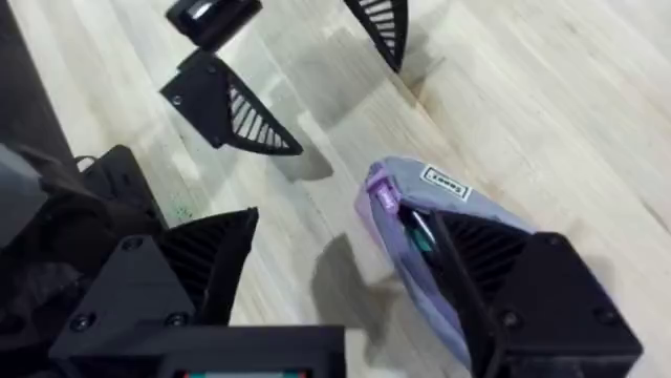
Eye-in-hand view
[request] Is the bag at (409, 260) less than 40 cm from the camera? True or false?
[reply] true
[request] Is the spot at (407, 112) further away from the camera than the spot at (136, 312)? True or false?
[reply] true
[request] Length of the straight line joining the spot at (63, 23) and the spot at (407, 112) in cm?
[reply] 47.4
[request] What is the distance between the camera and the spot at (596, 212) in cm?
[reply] 31.4
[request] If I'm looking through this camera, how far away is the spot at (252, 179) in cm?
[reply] 39.9
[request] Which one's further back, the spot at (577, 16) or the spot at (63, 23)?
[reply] spot at (63, 23)
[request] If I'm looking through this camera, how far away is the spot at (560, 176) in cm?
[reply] 32.5
